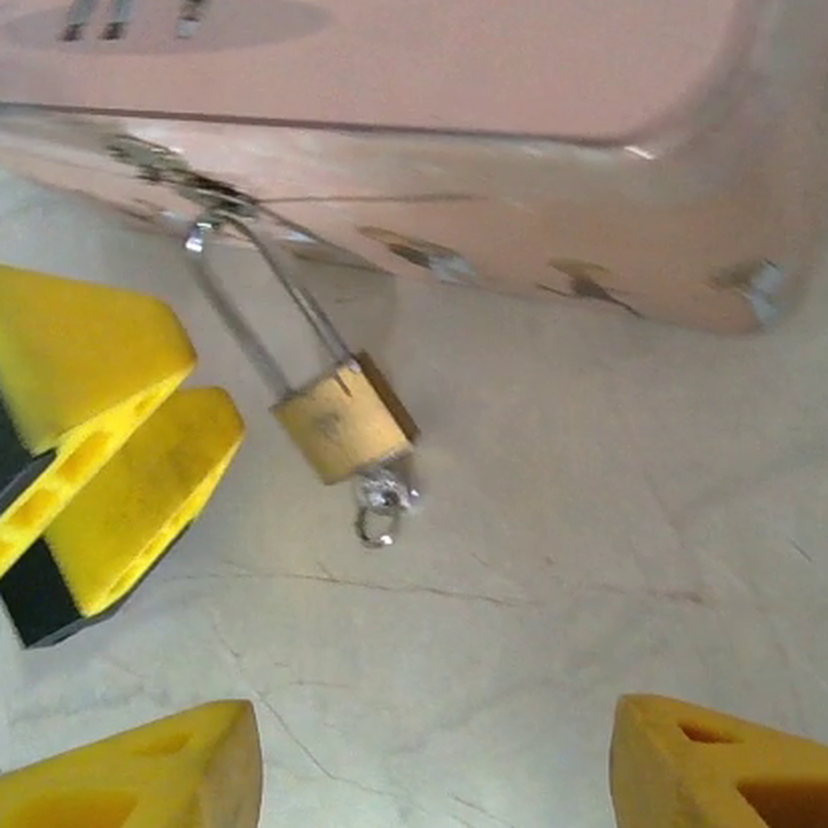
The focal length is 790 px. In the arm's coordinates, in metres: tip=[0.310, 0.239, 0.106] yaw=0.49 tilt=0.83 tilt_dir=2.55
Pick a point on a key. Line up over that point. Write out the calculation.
Key: pixel (381, 504)
Spot straight below the gripper: (628, 694)
Error right in the picture ≈ -0.063 m
Error up in the picture ≈ 0.048 m
Picture right, in the arm's axes = (cos(yaw), sin(yaw)) = (cos(0.49), sin(0.49)) = (0.882, 0.471)
Picture up, in the arm's axes = (-sin(yaw), cos(yaw)) = (-0.471, 0.882)
Move = error right × picture right + error up × picture up = -0.063 × (0.882, 0.471) + 0.048 × (-0.471, 0.882) = (-0.078, 0.013) m
Goal = tip + move = (0.310, 0.239) + (-0.078, 0.013) = (0.232, 0.252) m
Distance to move = √((-0.078)² + 0.013²) = 0.079 m
Lined up already (within 0.02 m)? 0.079 ≥ 0.02, so no
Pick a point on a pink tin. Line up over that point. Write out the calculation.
Pink tin: pixel (389, 57)
Spot straight below the gripper: (628, 694)
Error right in the picture ≈ -0.009 m
Error up in the picture ≈ 0.101 m
Picture right, in the arm's axes = (cos(yaw), sin(yaw)) = (cos(0.49), sin(0.49)) = (0.882, 0.471)
Picture up, in the arm's axes = (-sin(yaw), cos(yaw)) = (-0.471, 0.882)
Move = error right × picture right + error up × picture up = -0.009 × (0.882, 0.471) + 0.101 × (-0.471, 0.882) = (-0.056, 0.085) m
Goal = tip + move = (0.310, 0.239) + (-0.056, 0.085) = (0.254, 0.324) m
Distance to move = √((-0.056)² + 0.085²) = 0.102 m
Lined up already (within 0.02 m)? 0.102 ≥ 0.02, so no
